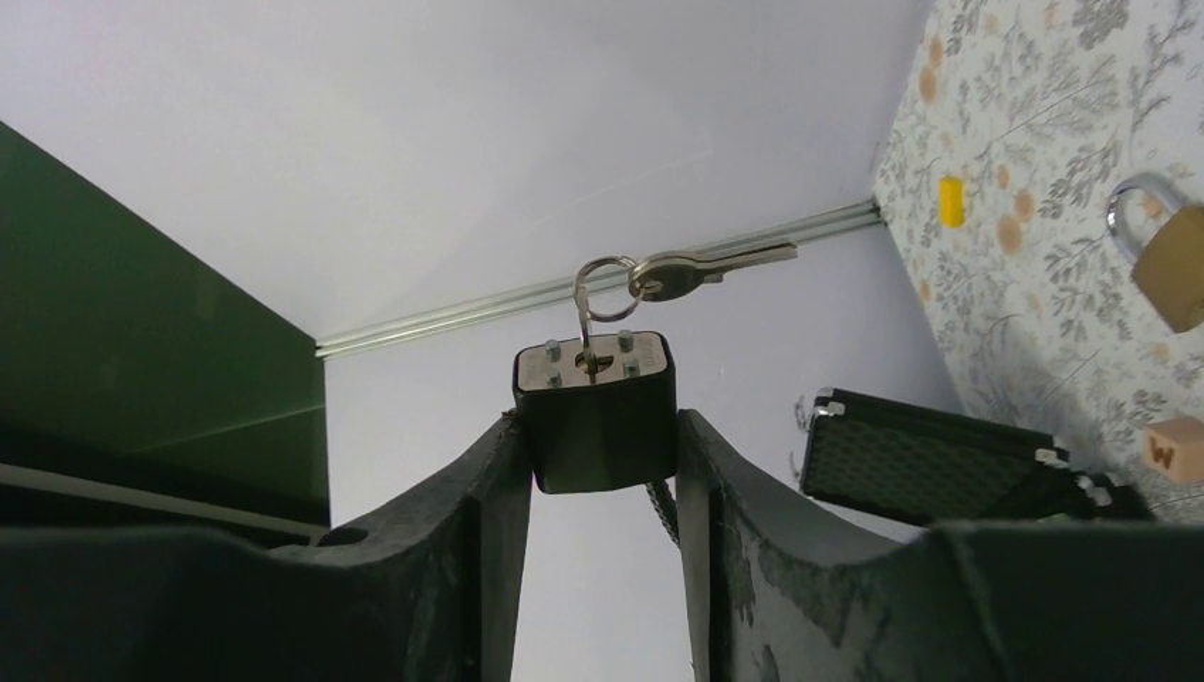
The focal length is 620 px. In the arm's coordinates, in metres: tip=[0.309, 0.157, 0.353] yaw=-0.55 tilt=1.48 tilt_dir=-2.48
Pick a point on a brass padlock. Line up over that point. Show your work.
Brass padlock: pixel (1167, 262)
Where the gripper would land: right of the picture
Error right in the picture ≈ 0.139 m (as if seen from straight overhead; perspective puts the point's pixel left of the landing spot)
Error up in the picture ≈ -0.242 m
Picture right, in the arm's axes = (cos(yaw), sin(yaw)) = (cos(-0.55), sin(-0.55)) = (0.853, -0.523)
Picture up, in the arm's axes = (-sin(yaw), cos(yaw)) = (0.523, 0.853)
Move = error right * picture right + error up * picture up = 0.139 * (0.853, -0.523) + (-0.242) * (0.523, 0.853) = (-0.008, -0.279) m
Target = tip + move = (0.309, 0.157) + (-0.008, -0.279) = (0.301, -0.122) m
Distance to move = sqrt((-0.008)^2 + (-0.279)^2) = 0.279 m
Already lined up (within 0.02 m)? 0.279 >= 0.02, so no
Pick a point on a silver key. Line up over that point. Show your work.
Silver key: pixel (658, 287)
Where the gripper would land: right of the picture
Error right in the picture ≈ -0.033 m
Error up in the picture ≈ 0.002 m
Picture right, in the arm's axes = (cos(yaw), sin(yaw)) = (cos(-0.55), sin(-0.55)) = (0.853, -0.523)
Picture up, in the arm's axes = (-sin(yaw), cos(yaw)) = (0.523, 0.853)
Move = error right * picture right + error up * picture up = -0.033 * (0.853, -0.523) + 0.002 * (0.523, 0.853) = (-0.027, 0.019) m
Target = tip + move = (0.309, 0.157) + (-0.027, 0.019) = (0.282, 0.176) m
Distance to move = sqrt((-0.027)^2 + 0.019^2) = 0.033 m
Already lined up (within 0.02 m)? 0.033 >= 0.02, so no
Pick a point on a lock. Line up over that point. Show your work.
Lock: pixel (595, 418)
Where the gripper would land: right of the picture
Error right in the picture ≈ -0.013 m
Error up in the picture ≈ 0.015 m
Picture right, in the arm's axes = (cos(yaw), sin(yaw)) = (cos(-0.55), sin(-0.55)) = (0.853, -0.523)
Picture up, in the arm's axes = (-sin(yaw), cos(yaw)) = (0.523, 0.853)
Move = error right * picture right + error up * picture up = -0.013 * (0.853, -0.523) + 0.015 * (0.523, 0.853) = (-0.003, 0.020) m
Target = tip + move = (0.309, 0.157) + (-0.003, 0.020) = (0.306, 0.177) m
Distance to move = sqrt((-0.003)^2 + 0.020^2) = 0.02022 m
Already lined up (within 0.02 m)? 0.02022 >= 0.02, so no
